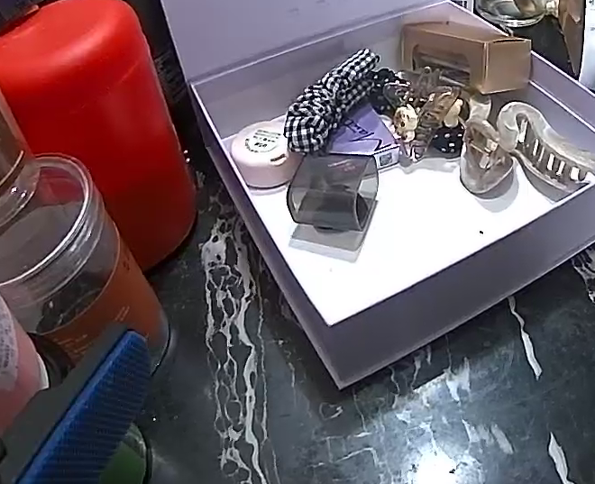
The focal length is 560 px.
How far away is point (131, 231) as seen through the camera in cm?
31.2

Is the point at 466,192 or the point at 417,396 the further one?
the point at 466,192

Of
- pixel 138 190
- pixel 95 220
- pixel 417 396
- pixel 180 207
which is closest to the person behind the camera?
pixel 95 220

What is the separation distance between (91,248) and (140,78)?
9.6 cm

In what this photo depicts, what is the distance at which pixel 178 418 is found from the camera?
27.7 cm

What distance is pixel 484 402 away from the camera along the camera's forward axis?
0.26 metres

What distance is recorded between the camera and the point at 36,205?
0.23m

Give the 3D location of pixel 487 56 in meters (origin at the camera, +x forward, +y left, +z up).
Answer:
(0.331, -0.123, 0.120)

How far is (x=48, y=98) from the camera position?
23.9 centimetres

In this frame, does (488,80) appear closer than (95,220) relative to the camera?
No

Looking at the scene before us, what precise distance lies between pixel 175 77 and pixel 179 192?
108mm

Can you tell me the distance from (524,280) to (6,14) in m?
0.33

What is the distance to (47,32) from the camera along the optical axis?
0.828 ft

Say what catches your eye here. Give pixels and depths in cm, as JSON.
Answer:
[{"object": "small gold box", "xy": [468, 57], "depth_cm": 34.7}, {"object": "checked scrunchie", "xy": [322, 92], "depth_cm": 34.8}, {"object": "red canister", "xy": [85, 121], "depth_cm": 25.5}, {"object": "pink round tin", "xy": [259, 145], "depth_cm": 36.6}, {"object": "smoky grey clip", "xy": [333, 195], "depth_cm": 31.2}, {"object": "open lilac box", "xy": [464, 291], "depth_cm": 26.3}]

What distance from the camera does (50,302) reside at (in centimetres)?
22.3

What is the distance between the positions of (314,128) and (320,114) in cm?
1.2

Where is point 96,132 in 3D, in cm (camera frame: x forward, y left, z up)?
(26.3, 10.2, 5.2)

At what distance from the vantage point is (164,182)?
1.030 feet
